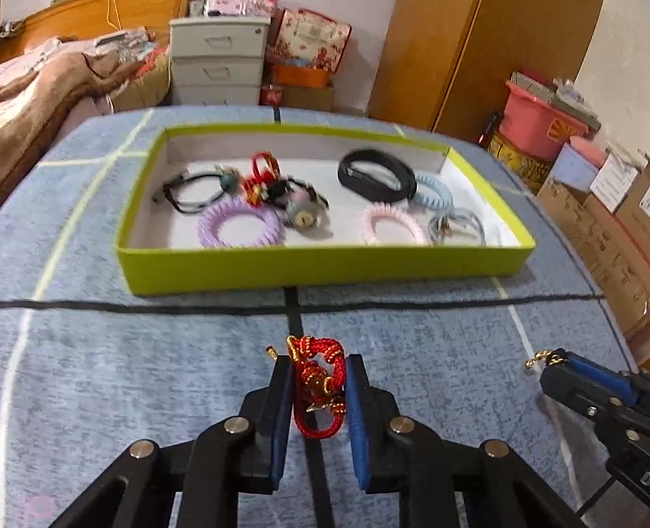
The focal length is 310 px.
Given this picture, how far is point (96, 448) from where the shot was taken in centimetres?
9.0

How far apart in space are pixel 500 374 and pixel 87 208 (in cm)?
30.3

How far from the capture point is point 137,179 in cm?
16.2

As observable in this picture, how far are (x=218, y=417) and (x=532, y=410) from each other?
0.18m

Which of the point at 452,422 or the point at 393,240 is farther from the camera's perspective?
the point at 393,240

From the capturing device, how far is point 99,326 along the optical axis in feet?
0.42

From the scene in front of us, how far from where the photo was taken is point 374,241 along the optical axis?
0.677 feet

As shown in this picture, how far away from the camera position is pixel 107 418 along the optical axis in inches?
3.97

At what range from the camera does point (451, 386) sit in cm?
14.8

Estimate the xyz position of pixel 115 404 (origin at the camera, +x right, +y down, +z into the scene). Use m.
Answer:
(-0.093, 0.061, 0.106)

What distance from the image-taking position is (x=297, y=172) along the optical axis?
0.26 m

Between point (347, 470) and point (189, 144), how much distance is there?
0.841 feet

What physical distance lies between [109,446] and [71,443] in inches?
0.84

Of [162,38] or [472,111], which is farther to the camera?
[162,38]

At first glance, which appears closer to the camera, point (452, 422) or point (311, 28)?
point (452, 422)

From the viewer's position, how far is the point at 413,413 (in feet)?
0.44

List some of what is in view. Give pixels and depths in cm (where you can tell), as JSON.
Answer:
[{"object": "black band", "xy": [373, 178]}, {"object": "red bracelet", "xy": [317, 387]}, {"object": "pink coil tie", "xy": [394, 224]}, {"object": "purple coil tie", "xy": [241, 229]}, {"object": "blue-grey cloth", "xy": [118, 382], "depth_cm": 11.3}, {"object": "lime-green tray", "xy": [322, 270], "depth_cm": 16.5}]

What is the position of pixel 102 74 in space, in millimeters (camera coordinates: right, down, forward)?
(-771, -687, 746)
